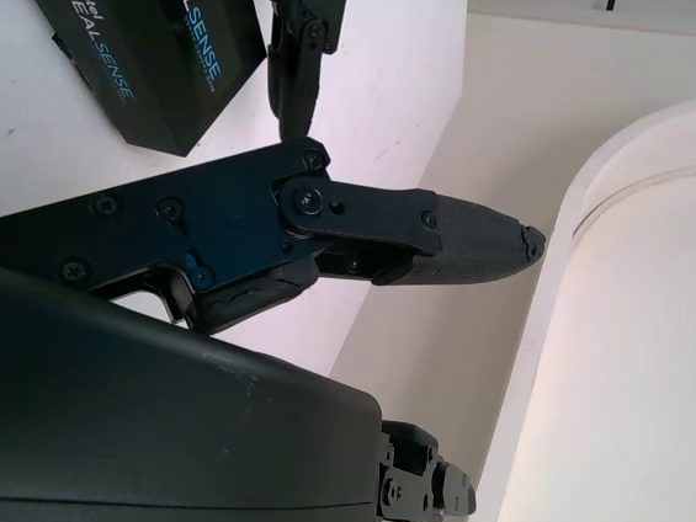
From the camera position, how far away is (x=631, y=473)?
2.453 ft

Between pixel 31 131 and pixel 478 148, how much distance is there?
1156 millimetres

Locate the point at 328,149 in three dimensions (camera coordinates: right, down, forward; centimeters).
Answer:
(-2.1, -11.5, 50.4)

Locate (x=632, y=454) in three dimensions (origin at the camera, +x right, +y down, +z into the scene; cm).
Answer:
(45.6, 31.1, 76.3)

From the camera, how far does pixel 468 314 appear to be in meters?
1.002

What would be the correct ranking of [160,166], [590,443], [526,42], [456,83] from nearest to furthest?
1. [160,166]
2. [590,443]
3. [456,83]
4. [526,42]

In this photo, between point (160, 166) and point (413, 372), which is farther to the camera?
point (413, 372)

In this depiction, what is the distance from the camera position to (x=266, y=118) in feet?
1.264

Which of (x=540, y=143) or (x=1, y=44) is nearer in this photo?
(x=1, y=44)

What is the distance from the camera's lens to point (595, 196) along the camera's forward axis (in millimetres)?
1016

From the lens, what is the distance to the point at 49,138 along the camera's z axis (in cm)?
22.7

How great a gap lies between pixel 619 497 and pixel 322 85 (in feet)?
2.440

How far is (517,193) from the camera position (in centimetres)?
115.4

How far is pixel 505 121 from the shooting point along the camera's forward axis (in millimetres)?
1280

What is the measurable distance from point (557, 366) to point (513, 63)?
91.9 cm

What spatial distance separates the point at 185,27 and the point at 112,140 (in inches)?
2.84

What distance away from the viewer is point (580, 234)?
101.3 centimetres

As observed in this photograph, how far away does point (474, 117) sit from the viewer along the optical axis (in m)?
1.306

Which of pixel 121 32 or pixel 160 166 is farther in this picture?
pixel 160 166

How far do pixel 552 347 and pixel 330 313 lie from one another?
0.479 meters

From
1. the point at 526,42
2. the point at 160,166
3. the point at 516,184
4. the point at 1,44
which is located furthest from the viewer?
the point at 526,42

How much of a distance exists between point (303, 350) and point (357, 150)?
0.825 feet

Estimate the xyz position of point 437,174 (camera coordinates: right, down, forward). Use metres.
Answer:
(0.225, -0.217, 1.223)
